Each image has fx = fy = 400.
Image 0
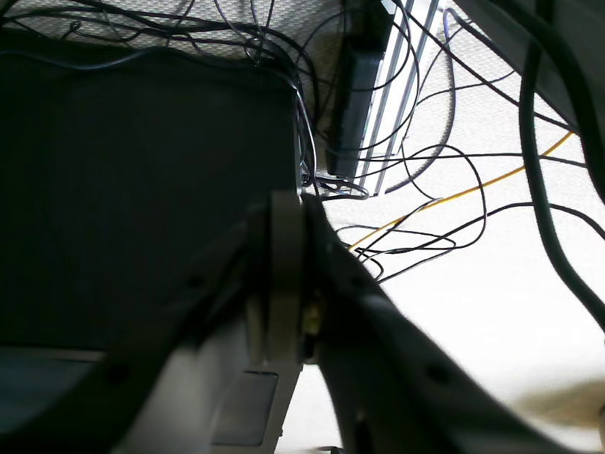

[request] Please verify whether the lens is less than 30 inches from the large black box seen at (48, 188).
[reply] yes
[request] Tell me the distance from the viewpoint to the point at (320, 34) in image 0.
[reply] 22 inches
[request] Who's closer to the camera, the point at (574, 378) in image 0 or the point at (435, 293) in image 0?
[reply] the point at (435, 293) in image 0
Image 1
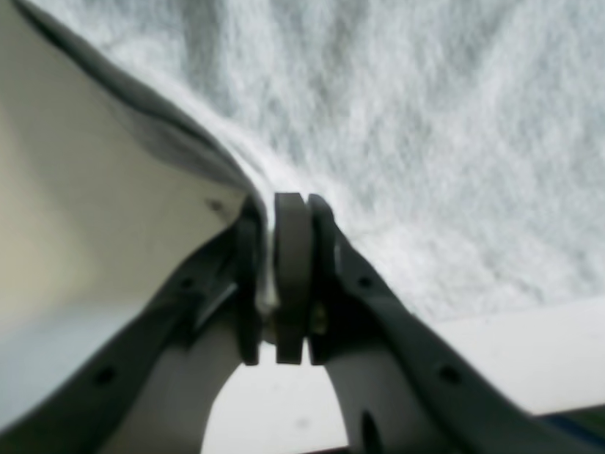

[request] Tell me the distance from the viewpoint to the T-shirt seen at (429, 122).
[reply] 6 inches
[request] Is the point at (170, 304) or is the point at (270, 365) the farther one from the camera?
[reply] the point at (270, 365)
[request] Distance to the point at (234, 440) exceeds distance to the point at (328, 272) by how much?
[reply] 2 inches
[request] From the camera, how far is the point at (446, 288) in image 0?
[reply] 34 inches
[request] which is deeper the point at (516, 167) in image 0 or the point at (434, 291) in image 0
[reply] the point at (434, 291) in image 0
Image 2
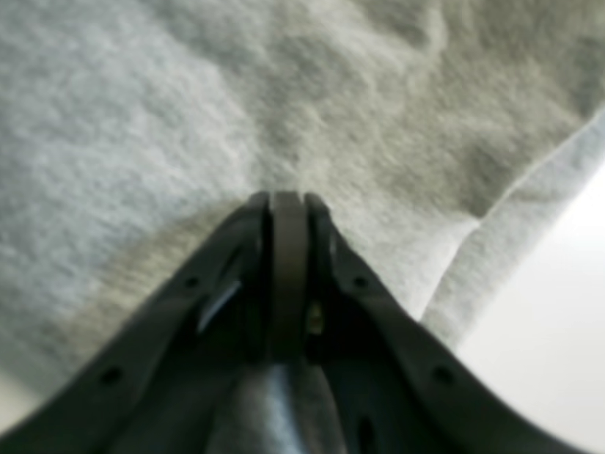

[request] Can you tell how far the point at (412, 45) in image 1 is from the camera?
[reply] 6 inches
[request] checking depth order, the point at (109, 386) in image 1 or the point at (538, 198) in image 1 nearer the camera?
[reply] the point at (109, 386) in image 1
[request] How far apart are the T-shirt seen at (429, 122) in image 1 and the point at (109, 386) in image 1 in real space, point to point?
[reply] 5 inches
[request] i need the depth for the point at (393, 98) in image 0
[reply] 24 inches
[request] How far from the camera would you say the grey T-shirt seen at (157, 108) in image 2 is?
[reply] 4 inches
